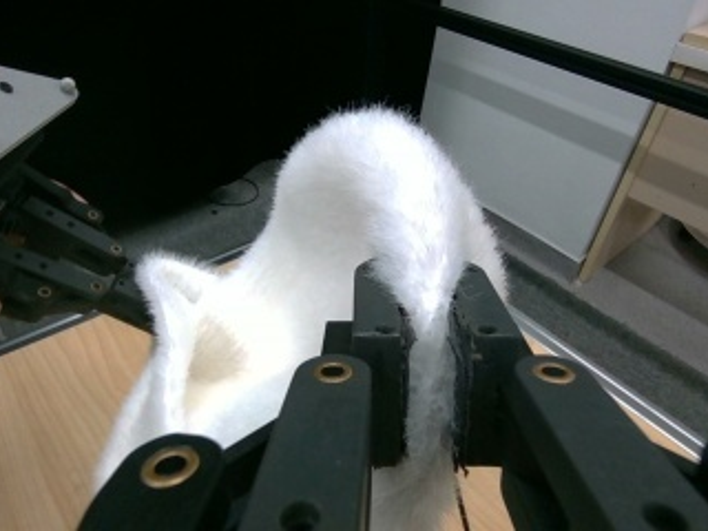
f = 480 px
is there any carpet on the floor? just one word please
yes
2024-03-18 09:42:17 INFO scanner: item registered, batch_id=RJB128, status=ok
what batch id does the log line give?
the batch id is RJB128.
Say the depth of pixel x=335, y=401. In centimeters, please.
6
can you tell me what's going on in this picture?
a black robot gripper is pinching a fuzzy white piece of fabric over a wooden table, with another dark robot arm off to the left.
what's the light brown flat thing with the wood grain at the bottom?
it's a wooden tabletop.
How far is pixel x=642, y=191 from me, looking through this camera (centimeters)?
123
